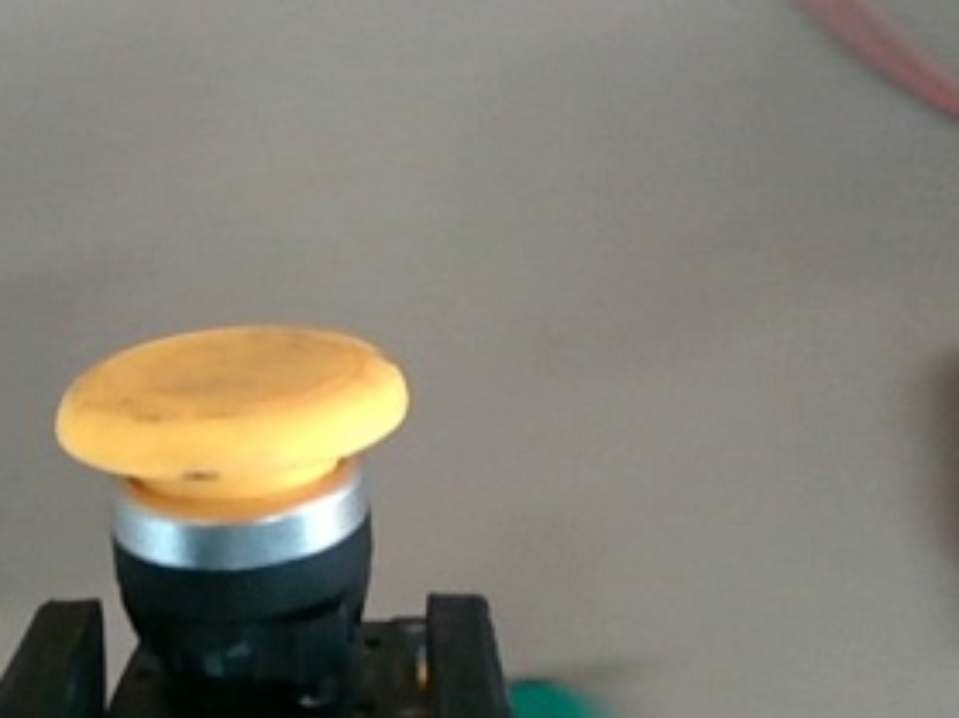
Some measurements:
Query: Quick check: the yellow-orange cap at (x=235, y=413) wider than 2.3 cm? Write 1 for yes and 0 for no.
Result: 1
